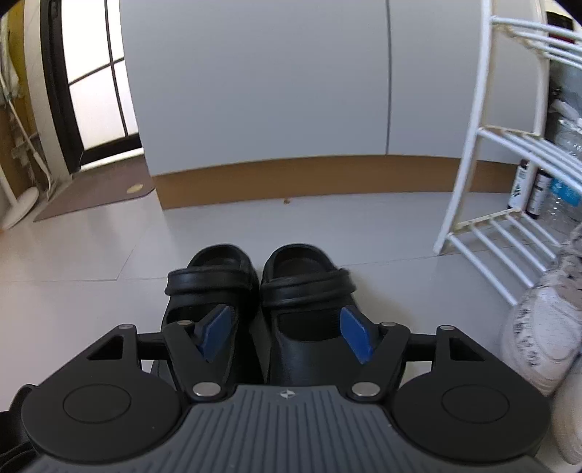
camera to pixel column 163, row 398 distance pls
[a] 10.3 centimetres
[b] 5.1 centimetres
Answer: b
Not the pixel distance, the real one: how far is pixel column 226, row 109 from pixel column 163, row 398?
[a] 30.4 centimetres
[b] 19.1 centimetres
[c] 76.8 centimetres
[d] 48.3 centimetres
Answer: d
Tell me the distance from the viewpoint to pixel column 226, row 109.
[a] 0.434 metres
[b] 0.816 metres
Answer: a
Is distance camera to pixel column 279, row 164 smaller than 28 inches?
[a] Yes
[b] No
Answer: a
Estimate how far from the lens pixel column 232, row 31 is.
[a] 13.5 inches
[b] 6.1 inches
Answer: a
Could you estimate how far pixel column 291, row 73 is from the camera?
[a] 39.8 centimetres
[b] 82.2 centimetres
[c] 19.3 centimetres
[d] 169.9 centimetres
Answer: a
